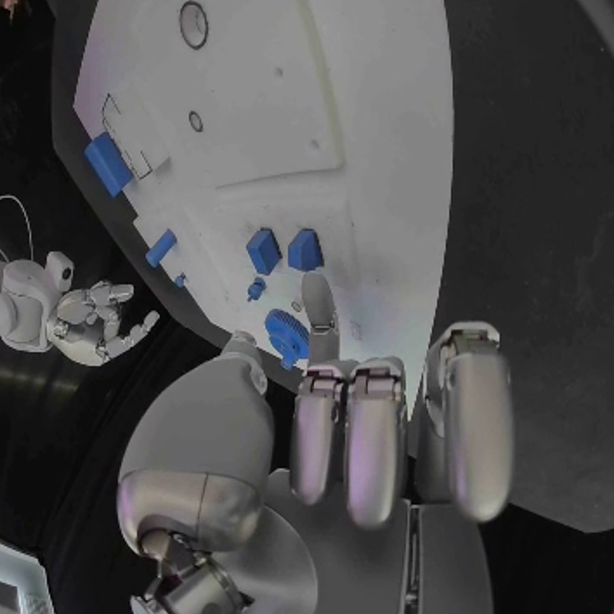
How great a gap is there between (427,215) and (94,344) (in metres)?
0.410

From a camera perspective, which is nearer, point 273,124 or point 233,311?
point 273,124

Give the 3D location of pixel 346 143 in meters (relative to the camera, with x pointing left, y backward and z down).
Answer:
(-0.019, -0.101, -0.061)

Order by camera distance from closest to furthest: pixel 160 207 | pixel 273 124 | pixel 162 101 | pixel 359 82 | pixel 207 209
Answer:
pixel 359 82 < pixel 273 124 < pixel 162 101 < pixel 207 209 < pixel 160 207

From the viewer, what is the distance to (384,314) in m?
0.162

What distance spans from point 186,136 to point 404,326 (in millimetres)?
184

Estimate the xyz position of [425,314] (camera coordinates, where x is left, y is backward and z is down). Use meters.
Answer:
(-0.075, -0.139, 0.003)

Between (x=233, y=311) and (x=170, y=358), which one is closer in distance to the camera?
(x=233, y=311)

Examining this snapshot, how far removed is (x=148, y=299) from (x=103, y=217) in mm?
689

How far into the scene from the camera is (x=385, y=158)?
9.6 centimetres

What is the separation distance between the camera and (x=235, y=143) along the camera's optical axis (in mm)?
121

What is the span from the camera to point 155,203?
0.237m

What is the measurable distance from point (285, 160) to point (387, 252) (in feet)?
0.222

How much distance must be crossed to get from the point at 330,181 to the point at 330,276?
53 mm

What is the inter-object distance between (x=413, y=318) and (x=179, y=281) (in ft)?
0.947

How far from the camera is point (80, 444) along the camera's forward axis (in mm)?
812

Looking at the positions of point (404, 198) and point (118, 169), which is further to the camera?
point (118, 169)

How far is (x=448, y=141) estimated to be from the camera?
0.253ft

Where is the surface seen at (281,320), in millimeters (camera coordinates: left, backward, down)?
(25, -235, 10)

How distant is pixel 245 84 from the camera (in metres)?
0.094

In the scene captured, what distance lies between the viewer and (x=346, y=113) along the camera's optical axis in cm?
9.1

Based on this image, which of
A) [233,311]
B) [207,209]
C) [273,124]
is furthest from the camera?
[233,311]

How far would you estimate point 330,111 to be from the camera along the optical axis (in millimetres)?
90
